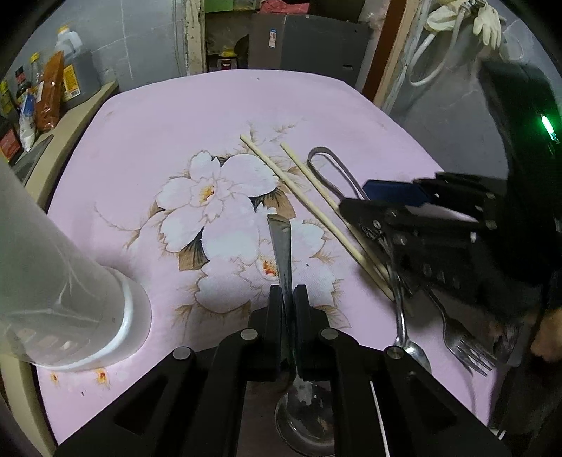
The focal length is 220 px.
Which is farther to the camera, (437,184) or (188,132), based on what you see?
(188,132)

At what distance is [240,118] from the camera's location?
0.208 metres

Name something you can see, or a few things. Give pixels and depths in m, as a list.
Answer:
- pink flowered tablecloth [158,140]: 0.182 m
- large steel spoon [282,246]: 0.136 m

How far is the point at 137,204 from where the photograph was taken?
145mm

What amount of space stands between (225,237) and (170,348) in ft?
0.258

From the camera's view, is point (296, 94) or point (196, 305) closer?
point (196, 305)

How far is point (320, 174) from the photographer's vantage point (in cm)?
18.0

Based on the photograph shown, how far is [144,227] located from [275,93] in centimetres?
24.0

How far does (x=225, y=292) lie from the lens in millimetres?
119

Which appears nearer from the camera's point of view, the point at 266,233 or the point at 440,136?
the point at 266,233

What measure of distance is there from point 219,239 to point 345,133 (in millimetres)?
185

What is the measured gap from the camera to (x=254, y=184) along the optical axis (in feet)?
0.533

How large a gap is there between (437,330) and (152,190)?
0.252 m

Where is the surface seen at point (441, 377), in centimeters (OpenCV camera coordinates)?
(11.8, 10.3, 10.1)

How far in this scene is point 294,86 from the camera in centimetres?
27.2

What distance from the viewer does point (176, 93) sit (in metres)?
0.233

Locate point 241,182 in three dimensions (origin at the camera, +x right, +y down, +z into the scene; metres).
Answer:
(-0.032, -0.043, 0.162)

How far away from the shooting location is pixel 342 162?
0.192 meters
